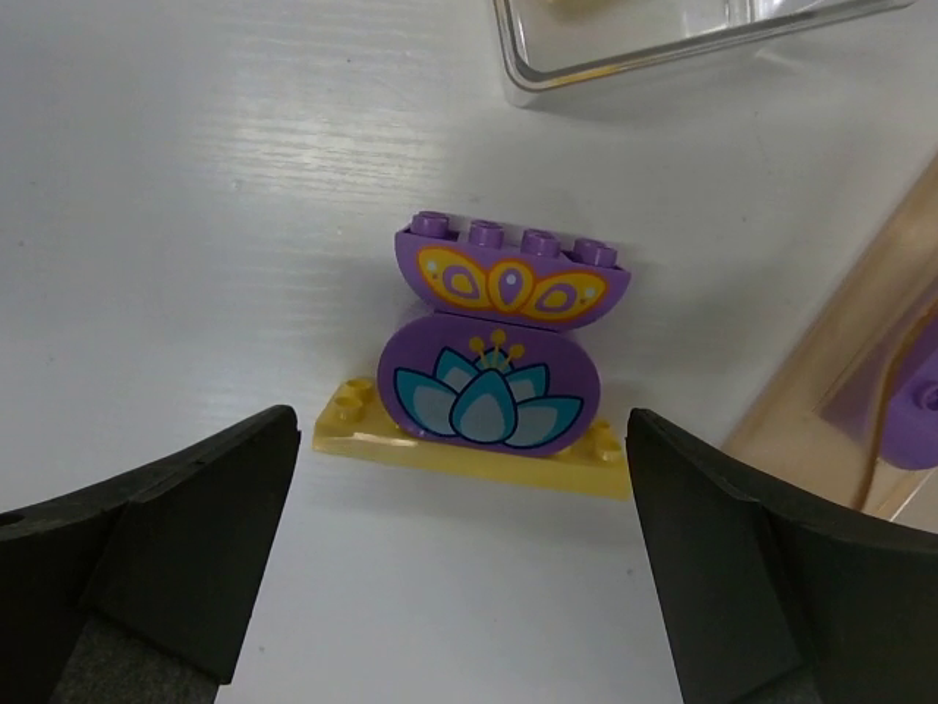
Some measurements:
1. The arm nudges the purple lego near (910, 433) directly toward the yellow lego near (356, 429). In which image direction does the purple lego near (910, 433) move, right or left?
Left.
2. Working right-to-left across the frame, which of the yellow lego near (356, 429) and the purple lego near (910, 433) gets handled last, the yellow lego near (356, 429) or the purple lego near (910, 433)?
The yellow lego.
